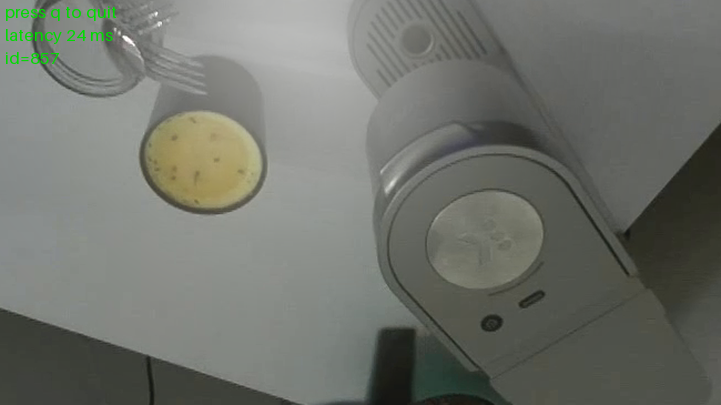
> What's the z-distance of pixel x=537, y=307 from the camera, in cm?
Around 46.5cm.
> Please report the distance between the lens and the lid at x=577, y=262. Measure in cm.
Around 44.7cm.
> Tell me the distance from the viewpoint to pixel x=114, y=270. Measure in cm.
Around 81.5cm.
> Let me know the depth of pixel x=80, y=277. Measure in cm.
Around 81.2cm.
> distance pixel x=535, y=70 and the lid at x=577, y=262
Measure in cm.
Around 30.8cm.
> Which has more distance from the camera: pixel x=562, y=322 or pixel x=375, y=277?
Pixel x=375, y=277.
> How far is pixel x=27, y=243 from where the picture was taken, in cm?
Around 77.7cm.
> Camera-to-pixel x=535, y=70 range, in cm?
Around 71.5cm.
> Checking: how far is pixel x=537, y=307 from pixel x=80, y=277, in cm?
Around 50.6cm.
